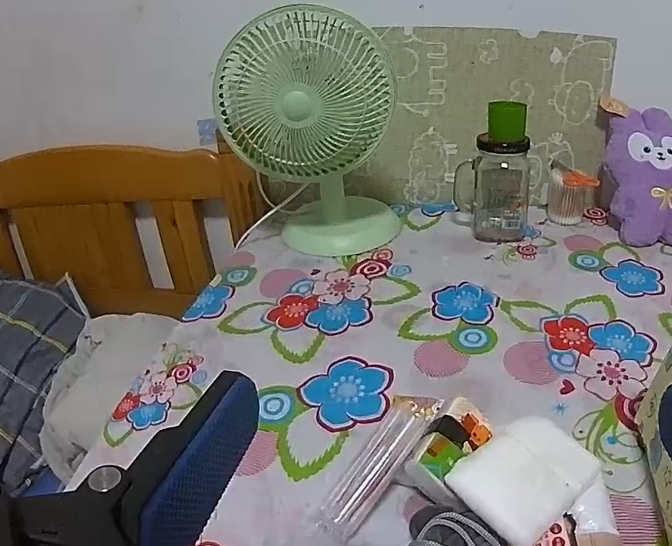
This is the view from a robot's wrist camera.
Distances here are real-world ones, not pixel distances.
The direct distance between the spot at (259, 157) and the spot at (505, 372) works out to 37.4 cm.
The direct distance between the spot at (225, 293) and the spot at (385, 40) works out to 42.8 cm.
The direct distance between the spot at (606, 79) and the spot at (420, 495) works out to 64.4 cm.
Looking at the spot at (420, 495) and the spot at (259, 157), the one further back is the spot at (259, 157).
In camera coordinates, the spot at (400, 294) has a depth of 55.4 cm.
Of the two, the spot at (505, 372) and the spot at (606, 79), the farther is the spot at (606, 79).
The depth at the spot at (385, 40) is 67.4 cm.
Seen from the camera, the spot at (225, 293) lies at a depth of 59.7 cm.
